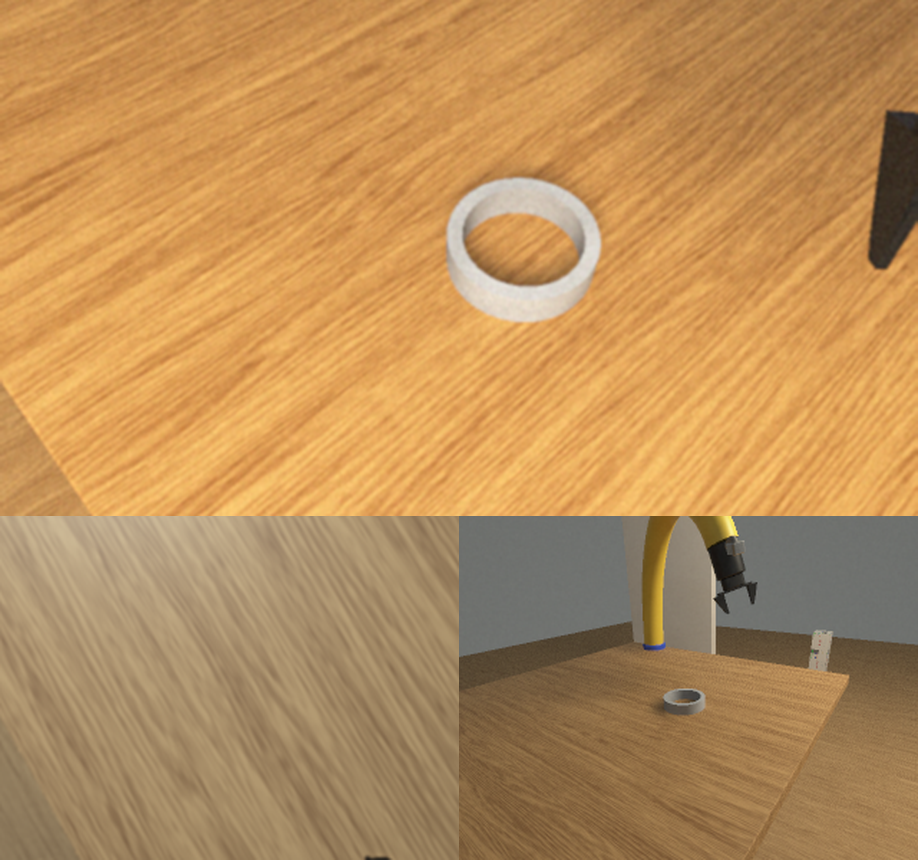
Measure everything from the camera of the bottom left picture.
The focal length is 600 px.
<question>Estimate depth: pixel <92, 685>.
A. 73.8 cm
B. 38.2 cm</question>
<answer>B</answer>
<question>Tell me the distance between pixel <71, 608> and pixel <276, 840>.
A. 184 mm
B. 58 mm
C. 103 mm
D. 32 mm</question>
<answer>A</answer>
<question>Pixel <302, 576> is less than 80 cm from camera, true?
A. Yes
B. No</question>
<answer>A</answer>
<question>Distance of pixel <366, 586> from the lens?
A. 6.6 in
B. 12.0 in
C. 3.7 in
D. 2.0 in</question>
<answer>B</answer>
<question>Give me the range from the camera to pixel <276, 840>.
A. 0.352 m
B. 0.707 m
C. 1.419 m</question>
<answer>A</answer>
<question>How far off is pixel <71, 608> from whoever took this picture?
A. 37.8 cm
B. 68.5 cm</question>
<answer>A</answer>
